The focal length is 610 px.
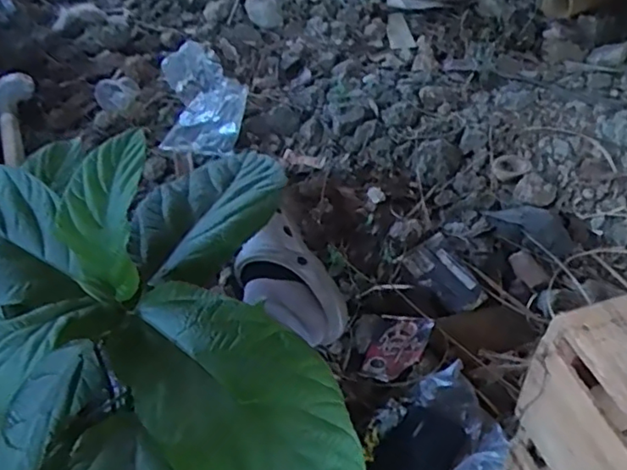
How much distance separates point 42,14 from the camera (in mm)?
1388

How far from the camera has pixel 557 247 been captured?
0.949 m

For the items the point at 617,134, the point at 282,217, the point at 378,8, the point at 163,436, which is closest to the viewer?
the point at 163,436

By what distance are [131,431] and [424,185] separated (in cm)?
75.7

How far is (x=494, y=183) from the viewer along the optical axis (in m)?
1.079

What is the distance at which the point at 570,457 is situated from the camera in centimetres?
40.8

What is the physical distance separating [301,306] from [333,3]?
0.962 m

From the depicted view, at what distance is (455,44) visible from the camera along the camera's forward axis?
1.386 metres

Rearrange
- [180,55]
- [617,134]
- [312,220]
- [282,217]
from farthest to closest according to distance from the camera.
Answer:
[180,55]
[617,134]
[312,220]
[282,217]

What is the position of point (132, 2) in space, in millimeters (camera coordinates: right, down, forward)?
(-433, -556, 1490)

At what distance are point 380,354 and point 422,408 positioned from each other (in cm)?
11.1

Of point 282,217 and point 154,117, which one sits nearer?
point 282,217

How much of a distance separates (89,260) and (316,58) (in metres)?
1.018

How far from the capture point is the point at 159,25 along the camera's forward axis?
56.12 inches

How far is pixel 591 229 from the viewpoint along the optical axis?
1000 millimetres

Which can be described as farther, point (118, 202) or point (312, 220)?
point (312, 220)

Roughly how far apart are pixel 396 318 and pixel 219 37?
84.0 centimetres

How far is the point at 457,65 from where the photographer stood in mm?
1329

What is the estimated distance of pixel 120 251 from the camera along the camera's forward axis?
1.335ft

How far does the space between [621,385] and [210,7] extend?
135.6 centimetres

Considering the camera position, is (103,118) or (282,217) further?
(103,118)

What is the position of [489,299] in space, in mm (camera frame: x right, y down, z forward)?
(260, 95, 891)

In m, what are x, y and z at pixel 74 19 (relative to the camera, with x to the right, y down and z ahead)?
(-0.532, -0.481, 1.388)
